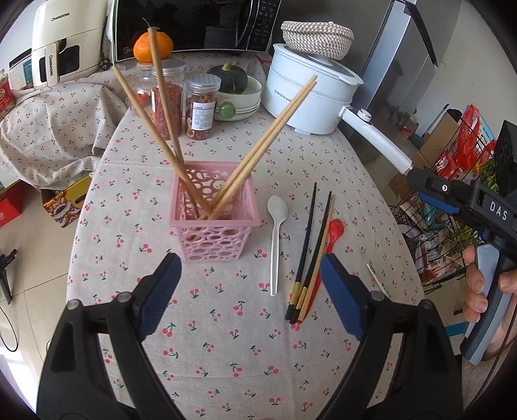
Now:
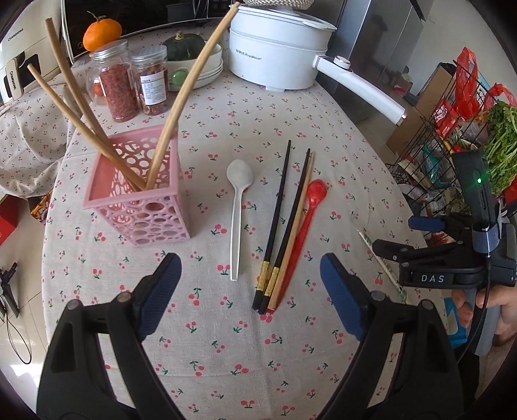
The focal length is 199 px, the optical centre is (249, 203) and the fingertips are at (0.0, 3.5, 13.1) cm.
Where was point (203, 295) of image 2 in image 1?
[246, 307]
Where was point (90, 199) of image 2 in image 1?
[176, 219]
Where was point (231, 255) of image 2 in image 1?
[271, 276]
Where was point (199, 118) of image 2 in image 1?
[240, 151]
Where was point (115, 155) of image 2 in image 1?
[190, 180]
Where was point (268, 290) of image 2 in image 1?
[298, 304]
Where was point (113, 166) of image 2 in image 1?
[185, 190]
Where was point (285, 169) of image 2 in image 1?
[312, 208]
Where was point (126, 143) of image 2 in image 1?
[198, 171]
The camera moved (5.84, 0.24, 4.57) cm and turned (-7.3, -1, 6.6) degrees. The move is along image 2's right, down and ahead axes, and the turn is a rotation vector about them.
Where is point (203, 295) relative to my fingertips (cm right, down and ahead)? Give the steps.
Match in image 1: (246, 307)
Lens distortion: too large to triangulate
Depth by eye: about 17.9 cm
Right of the camera: about -4.6 cm
Down from the camera: about 9.2 cm
From the fingertips = (right, down, depth) - fingertips = (-4.6, 9.2, 17.9) - (0.0, 3.5, 13.1) = (-4.6, 5.7, 4.8) cm
Would the fingertips close on that exact spot? no
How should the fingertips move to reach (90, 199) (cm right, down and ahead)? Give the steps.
Match in image 1: (176, 219)
Lens distortion: too large to triangulate
Depth by eye: about 11.1 cm
Right of the camera: about -11.6 cm
Down from the camera: about -0.3 cm
From the fingertips = (right, down, depth) - fingertips = (-11.6, -0.3, 11.1) - (0.0, 3.5, 13.1) = (-11.6, -3.8, -2.0) cm
Would the fingertips close on that exact spot? no
